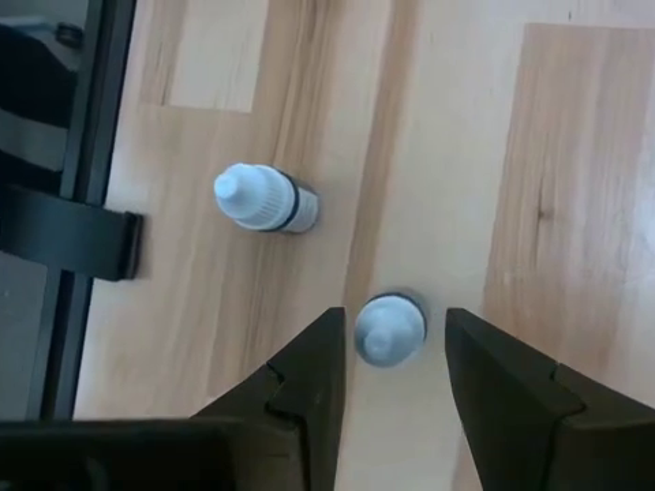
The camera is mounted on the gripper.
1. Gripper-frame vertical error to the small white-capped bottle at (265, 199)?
2.7cm up.
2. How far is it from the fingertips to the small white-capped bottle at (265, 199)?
4.6cm.
